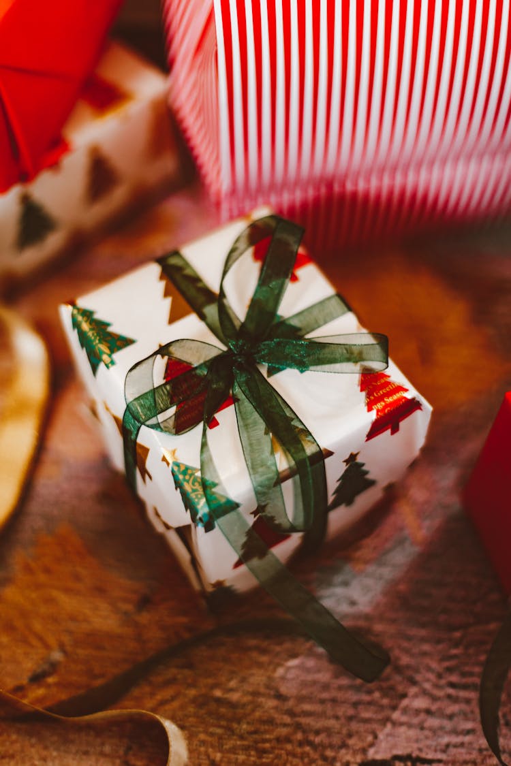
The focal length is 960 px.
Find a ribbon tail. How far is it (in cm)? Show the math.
Position in the image: (283, 577)
Edges: (205, 405), (368, 681)
Size in the image = sqrt((368 - 205)^2 + (681 - 405)^2) = 321 px
Physical size: about 10.0 cm
Distance from the camera = focal length * physical size / size in the image = 960 * 10.0 / 321 = 29.9 cm
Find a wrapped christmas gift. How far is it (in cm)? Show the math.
Position in the image: (242, 400)
Edges: (153, 262), (331, 534)
Size in the image = sqrt((331 - 153)^2 + (534 - 262)^2) = 325 px
Physical size: about 9.8 cm
Distance from the camera = focal length * physical size / size in the image = 960 * 9.8 / 325 = 28.9 cm
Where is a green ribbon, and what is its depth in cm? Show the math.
Position in the image: (260, 415)
Edges: (229, 250), (356, 675)
Size in the image = sqrt((356 - 229)^2 + (675 - 250)^2) = 444 px
Physical size: about 13.4 cm
Distance from the camera = focal length * physical size / size in the image = 960 * 13.4 / 444 = 29.0 cm
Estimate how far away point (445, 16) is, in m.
0.307
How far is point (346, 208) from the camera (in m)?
0.365
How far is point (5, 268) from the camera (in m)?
0.370
